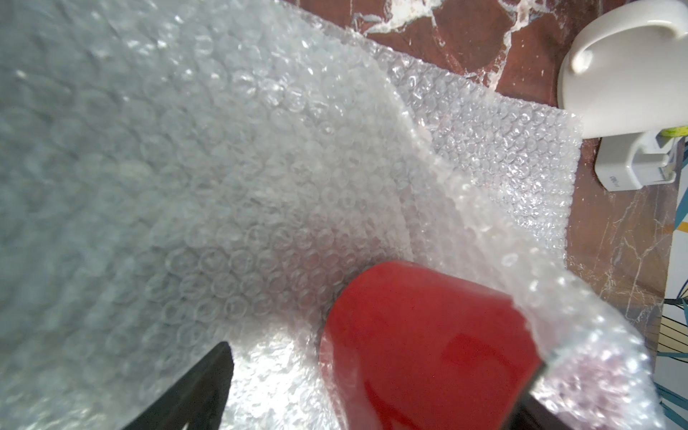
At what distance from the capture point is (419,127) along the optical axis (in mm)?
147

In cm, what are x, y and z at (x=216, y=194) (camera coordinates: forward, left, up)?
(10.3, 5.4, 0.8)

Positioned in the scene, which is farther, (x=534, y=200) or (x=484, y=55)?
(x=534, y=200)

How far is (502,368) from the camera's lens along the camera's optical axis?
0.063 metres

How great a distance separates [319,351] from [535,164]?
21.6cm

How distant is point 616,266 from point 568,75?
0.829 ft

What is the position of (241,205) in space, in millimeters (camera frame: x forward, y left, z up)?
(107, 45, 3)

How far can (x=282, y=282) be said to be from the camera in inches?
4.63

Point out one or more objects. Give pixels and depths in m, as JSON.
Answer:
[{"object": "red mug", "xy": [428, 342], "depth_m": 0.079}]

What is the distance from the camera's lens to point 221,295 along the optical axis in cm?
10.6

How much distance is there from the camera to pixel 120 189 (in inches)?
3.49

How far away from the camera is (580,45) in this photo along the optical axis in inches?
6.98

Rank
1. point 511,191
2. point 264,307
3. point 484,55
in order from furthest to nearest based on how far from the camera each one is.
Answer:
point 511,191
point 484,55
point 264,307

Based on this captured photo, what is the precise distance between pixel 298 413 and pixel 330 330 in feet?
0.154

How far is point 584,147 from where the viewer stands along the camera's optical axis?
0.786 ft

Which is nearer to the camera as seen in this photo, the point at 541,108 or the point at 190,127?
the point at 190,127

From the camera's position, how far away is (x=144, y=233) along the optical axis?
0.093 metres

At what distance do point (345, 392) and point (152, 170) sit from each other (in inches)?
4.44
